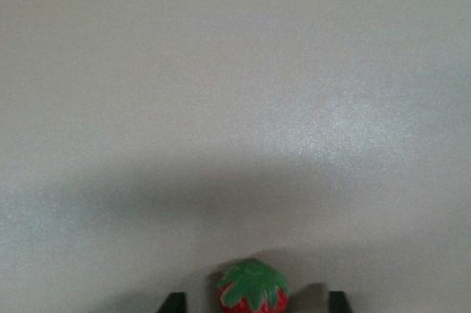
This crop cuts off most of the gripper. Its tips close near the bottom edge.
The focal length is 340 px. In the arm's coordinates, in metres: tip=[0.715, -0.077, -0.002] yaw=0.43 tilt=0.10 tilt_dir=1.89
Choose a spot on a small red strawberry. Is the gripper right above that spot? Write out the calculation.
Small red strawberry: pixel (253, 289)
Spot straight below the gripper: (257, 305)
Gap right in the picture ≈ 0.000 m
Gap up in the picture ≈ 0.014 m
Picture right, in the arm's axes = (cos(yaw), sin(yaw)) = (cos(0.43), sin(0.43)) = (0.909, 0.417)
Picture up, in the arm's axes = (-sin(yaw), cos(yaw)) = (-0.417, 0.909)
Move = gap right × picture right + gap up × picture up = 0.000 × (0.909, 0.417) + 0.014 × (-0.417, 0.909) = (-0.006, 0.013) m
Target = tip + move = (0.715, -0.077) + (-0.006, 0.013) = (0.709, -0.064) m
Distance to move = √((-0.006)² + 0.013²) = 0.014 m
Lined up (within 0.02 m)? 0.014 < 0.02, so yes
